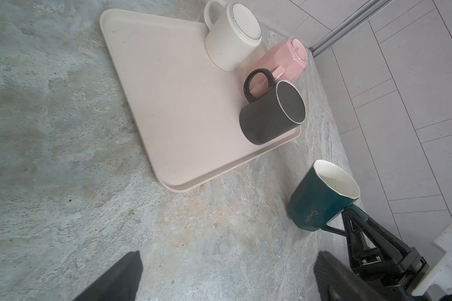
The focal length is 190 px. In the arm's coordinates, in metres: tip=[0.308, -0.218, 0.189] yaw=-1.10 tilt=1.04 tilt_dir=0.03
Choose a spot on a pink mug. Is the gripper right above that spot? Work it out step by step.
Pink mug: at (285, 60)
Going straight down, the gripper lands at: (140, 249)
Error right in the picture ~ 0.180 m
Error up in the picture ~ 0.296 m
Picture right, in the arm's axes = (cos(yaw), sin(yaw)) = (cos(-1.10), sin(-1.10)) = (0.454, -0.891)
Picture up, in the arm's axes = (-sin(yaw), cos(yaw)) = (0.891, 0.454)
Move = error right * picture right + error up * picture up = 0.180 * (0.454, -0.891) + 0.296 * (0.891, 0.454) = (0.345, -0.026) m
Goal = tip + move = (0.308, -0.218) + (0.345, -0.026) = (0.653, -0.244) m
Length of the move = sqrt(0.345**2 + (-0.026)**2) = 0.346 m
Lined up (within 0.02 m)? 0.346 >= 0.02, so no
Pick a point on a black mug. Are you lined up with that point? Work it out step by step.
Black mug: at (273, 113)
Going straight down, the gripper lands at: (140, 249)
Error right in the picture ~ 0.155 m
Error up in the picture ~ 0.186 m
Picture right, in the arm's axes = (cos(yaw), sin(yaw)) = (cos(-1.10), sin(-1.10)) = (0.454, -0.891)
Picture up, in the arm's axes = (-sin(yaw), cos(yaw)) = (0.891, 0.454)
Move = error right * picture right + error up * picture up = 0.155 * (0.454, -0.891) + 0.186 * (0.891, 0.454) = (0.236, -0.054) m
Goal = tip + move = (0.308, -0.218) + (0.236, -0.054) = (0.544, -0.272) m
Length of the move = sqrt(0.236**2 + (-0.054)**2) = 0.242 m
Lined up (within 0.02 m)? 0.242 >= 0.02, so no
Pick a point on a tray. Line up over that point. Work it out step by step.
Tray: at (186, 100)
Going straight down, the gripper lands at: (140, 249)
Error right in the picture ~ 0.033 m
Error up in the picture ~ 0.206 m
Picture right, in the arm's axes = (cos(yaw), sin(yaw)) = (cos(-1.10), sin(-1.10)) = (0.454, -0.891)
Picture up, in the arm's axes = (-sin(yaw), cos(yaw)) = (0.891, 0.454)
Move = error right * picture right + error up * picture up = 0.033 * (0.454, -0.891) + 0.206 * (0.891, 0.454) = (0.199, 0.064) m
Goal = tip + move = (0.308, -0.218) + (0.199, 0.064) = (0.507, -0.154) m
Length of the move = sqrt(0.199**2 + 0.064**2) = 0.209 m
Lined up before moving (within 0.02 m)? 0.209 >= 0.02, so no
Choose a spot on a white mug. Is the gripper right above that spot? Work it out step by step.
White mug: at (233, 39)
Going straight down, the gripper lands at: (140, 249)
Error right in the picture ~ 0.082 m
Error up in the picture ~ 0.308 m
Picture right, in the arm's axes = (cos(yaw), sin(yaw)) = (cos(-1.10), sin(-1.10)) = (0.454, -0.891)
Picture up, in the arm's axes = (-sin(yaw), cos(yaw)) = (0.891, 0.454)
Move = error right * picture right + error up * picture up = 0.082 * (0.454, -0.891) + 0.308 * (0.891, 0.454) = (0.312, 0.067) m
Goal = tip + move = (0.308, -0.218) + (0.312, 0.067) = (0.620, -0.151) m
Length of the move = sqrt(0.312**2 + 0.067**2) = 0.319 m
Lined up (within 0.02 m)? 0.319 >= 0.02, so no
